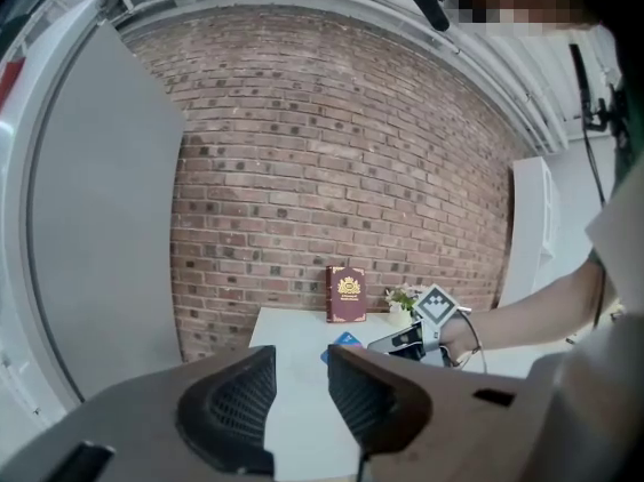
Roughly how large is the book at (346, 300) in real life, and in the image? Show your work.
Real size ≈ 21.2 cm
Edges: (346, 267), (346, 321)
Apparent size = 321 - 267 = 54 px
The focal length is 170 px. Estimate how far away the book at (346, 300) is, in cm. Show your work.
Distance from the camera = focal length × real size / apparent size = 170 × 21.2 / 54 = 66.7 cm
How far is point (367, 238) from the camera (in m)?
0.72
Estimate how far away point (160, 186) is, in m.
0.46
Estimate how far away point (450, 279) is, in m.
0.81
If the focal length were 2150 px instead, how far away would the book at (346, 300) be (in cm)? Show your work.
Distance from the camera = focal length × real size / apparent size = 2150 × 21.2 / 54 = 844.1 cm
